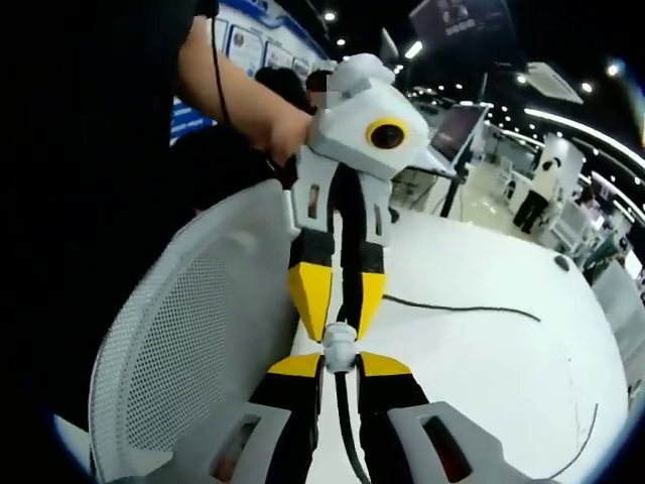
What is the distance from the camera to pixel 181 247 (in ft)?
0.59

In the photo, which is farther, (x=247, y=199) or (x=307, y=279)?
(x=247, y=199)

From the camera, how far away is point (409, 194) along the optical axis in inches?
95.29

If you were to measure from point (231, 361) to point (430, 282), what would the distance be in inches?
14.13

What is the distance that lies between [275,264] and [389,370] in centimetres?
24.3

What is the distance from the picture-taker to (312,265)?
0.417ft

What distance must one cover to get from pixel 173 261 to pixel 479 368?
0.42 meters

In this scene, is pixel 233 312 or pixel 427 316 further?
pixel 427 316

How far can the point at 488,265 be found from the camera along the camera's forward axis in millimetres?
437

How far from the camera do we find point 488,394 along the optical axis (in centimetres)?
19.4

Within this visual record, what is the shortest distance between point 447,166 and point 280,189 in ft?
1.56

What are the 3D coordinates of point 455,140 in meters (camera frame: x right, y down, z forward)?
(0.376, -0.336, 0.509)

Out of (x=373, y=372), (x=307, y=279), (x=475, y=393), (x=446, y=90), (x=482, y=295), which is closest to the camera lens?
(x=373, y=372)

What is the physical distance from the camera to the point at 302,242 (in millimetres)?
129

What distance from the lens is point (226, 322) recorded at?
8.28 inches

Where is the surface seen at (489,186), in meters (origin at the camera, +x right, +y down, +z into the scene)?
(3.592, -1.472, 3.733)

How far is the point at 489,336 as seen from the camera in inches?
10.93

